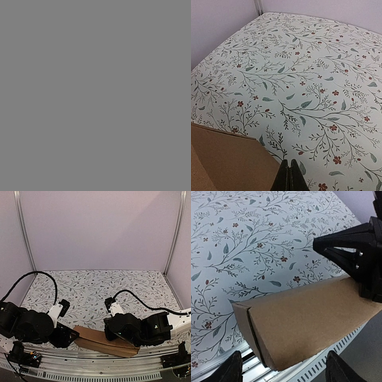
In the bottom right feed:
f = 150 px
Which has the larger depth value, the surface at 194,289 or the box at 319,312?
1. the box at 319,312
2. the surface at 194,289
2
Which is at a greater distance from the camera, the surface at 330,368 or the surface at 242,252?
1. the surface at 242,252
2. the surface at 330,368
1
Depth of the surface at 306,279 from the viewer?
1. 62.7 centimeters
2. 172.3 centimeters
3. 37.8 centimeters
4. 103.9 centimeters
3
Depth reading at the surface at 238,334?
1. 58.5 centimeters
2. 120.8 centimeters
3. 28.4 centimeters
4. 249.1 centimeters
3
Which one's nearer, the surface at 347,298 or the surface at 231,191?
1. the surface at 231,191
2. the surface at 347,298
2
